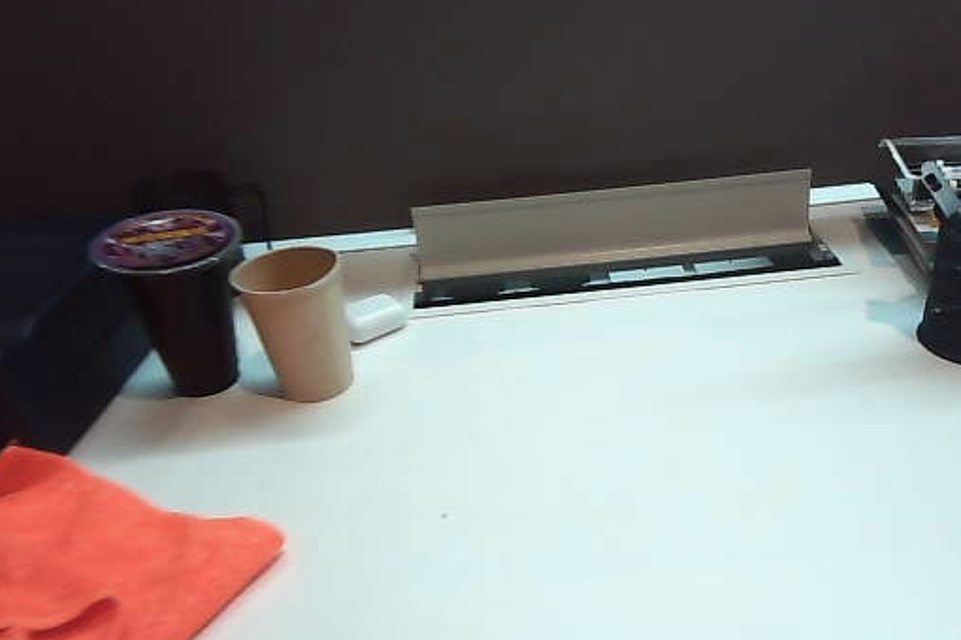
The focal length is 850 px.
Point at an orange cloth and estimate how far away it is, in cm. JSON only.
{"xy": [68, 605], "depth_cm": 44.6}
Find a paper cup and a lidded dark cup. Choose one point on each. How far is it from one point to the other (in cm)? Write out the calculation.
Paper cup: pixel (298, 320), depth ~ 57.5 cm
Lidded dark cup: pixel (168, 302), depth ~ 57.3 cm
Gap in the image plane ~ 8.6 cm
Depth gap = 57.5 - 57.3 = 0.2 cm
Distance = sqrt(gap in the image plane**2 + depth gap**2) = sqrt(8.6**2 + 0.2**2) = 8.6 cm
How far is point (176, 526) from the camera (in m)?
0.50
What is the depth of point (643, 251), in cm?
80.0
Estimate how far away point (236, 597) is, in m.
0.46
